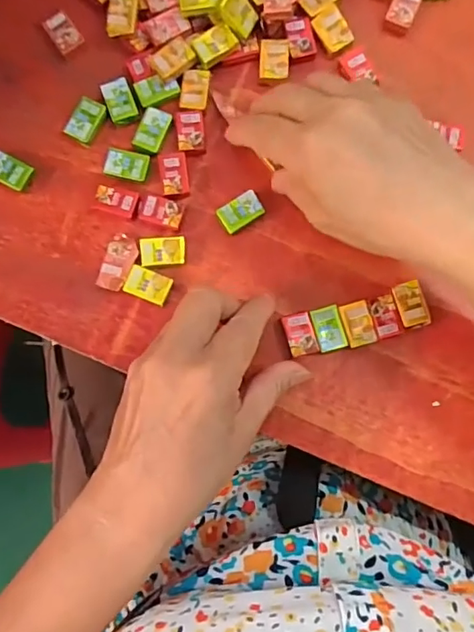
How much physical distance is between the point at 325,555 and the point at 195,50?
293mm

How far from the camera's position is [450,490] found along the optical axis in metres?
0.298

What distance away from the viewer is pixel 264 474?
351mm

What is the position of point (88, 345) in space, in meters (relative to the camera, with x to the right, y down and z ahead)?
(-0.089, 0.017, 0.303)

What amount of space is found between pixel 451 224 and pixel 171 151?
17.0cm

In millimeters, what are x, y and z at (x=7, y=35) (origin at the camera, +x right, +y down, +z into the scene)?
(-144, -175, 317)

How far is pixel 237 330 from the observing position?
10.09 inches

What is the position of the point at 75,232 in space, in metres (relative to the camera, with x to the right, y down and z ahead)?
(-0.099, -0.051, 0.311)

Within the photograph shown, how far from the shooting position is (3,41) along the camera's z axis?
0.317 m

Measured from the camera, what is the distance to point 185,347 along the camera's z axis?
24.1cm

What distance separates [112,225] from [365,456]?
20.5cm

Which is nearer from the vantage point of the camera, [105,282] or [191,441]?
[191,441]

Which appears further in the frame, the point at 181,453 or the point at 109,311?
the point at 109,311

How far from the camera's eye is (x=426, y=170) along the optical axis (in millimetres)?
224

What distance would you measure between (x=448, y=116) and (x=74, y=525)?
311 mm

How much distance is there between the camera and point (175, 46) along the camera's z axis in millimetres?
304

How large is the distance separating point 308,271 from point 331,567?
0.162 metres

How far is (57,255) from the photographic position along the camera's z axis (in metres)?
0.309

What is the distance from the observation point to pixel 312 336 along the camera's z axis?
29.7 cm

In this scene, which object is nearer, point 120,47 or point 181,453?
point 181,453

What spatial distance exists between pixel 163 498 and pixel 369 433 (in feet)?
0.432
